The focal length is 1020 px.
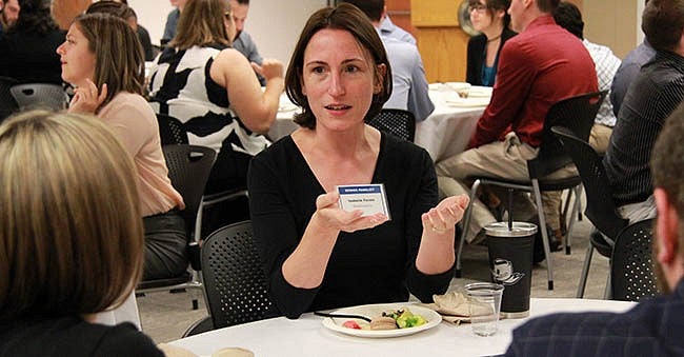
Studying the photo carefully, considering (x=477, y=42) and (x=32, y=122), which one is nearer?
(x=32, y=122)

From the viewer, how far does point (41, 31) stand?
6469 mm

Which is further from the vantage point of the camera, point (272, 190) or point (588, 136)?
point (588, 136)

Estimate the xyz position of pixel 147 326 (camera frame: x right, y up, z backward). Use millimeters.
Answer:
(-908, -694, -4777)

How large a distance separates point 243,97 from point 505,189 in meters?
1.56

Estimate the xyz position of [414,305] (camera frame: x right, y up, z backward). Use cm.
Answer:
(16, -28, -228)

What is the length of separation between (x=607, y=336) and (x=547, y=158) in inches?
160

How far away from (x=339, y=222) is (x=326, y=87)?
0.60 metres

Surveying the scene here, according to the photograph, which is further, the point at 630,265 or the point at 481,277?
the point at 481,277

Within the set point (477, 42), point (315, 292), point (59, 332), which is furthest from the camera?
point (477, 42)

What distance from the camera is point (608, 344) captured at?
1.17m

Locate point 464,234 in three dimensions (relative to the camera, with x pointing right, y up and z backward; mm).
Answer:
(644, -293, -5367)

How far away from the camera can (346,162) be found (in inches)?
106

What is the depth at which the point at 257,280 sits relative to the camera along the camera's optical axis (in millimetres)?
2686

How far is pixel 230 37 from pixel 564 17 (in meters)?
2.11

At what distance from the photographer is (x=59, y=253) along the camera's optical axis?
133 centimetres

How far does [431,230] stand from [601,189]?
1.63 meters

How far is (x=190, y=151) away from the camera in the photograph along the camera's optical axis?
13.3ft

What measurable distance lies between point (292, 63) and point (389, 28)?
3.49 metres

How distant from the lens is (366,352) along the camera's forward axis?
6.59 feet

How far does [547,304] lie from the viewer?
7.56 feet

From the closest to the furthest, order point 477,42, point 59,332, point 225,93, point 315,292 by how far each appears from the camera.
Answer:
point 59,332 → point 315,292 → point 225,93 → point 477,42

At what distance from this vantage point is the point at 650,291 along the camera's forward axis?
2.66m
